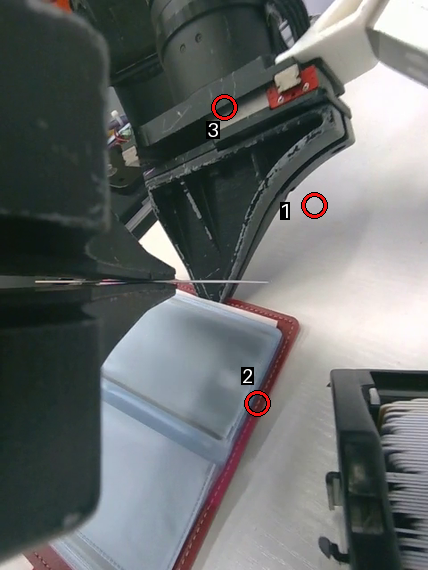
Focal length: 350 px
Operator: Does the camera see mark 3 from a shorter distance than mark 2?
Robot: Yep
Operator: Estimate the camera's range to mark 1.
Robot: 24.7cm
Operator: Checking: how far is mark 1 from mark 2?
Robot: 14.5cm
